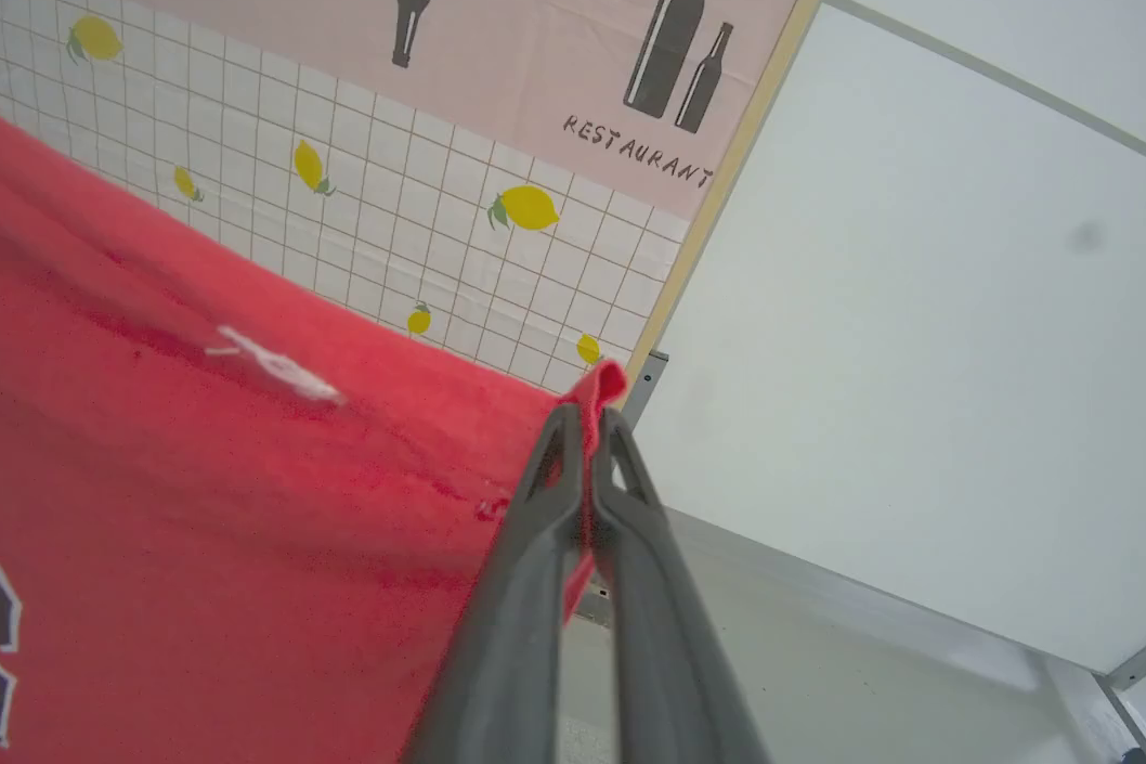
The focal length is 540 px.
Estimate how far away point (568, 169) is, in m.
0.621
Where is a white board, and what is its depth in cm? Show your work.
Pixel: (953, 410)
Edge pixels: (897, 594), (1104, 138)
Span in pixels = sqrt((1104 - 897)^2 + (594 - 138)^2) = 501 px
Actual span ≈ 80.4 cm
Depth = focal length * actual span / span in pixels = 540 * 80.4 / 501 = 86.7 cm
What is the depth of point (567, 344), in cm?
71.7
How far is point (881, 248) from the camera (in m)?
0.756
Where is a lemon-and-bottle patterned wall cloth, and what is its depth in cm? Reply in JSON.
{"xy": [477, 212], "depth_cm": 66.3}
